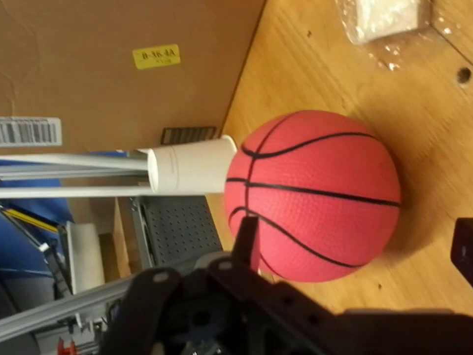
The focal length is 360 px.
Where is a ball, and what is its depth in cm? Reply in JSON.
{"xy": [312, 180], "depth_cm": 20.6}
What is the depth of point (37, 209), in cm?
156.6
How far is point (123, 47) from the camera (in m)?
0.374
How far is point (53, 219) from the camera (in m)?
1.606
